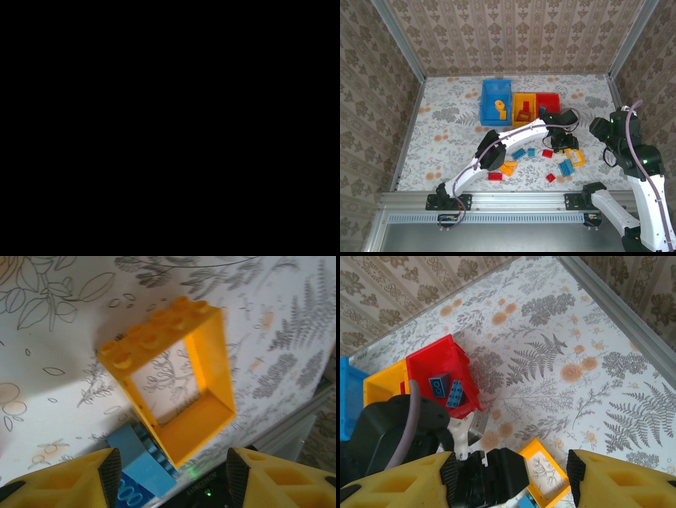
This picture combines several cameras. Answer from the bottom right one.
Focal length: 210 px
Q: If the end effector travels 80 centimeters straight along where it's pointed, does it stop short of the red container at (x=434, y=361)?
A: No.
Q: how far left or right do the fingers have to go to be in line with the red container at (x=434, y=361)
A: 179 millimeters to the left.
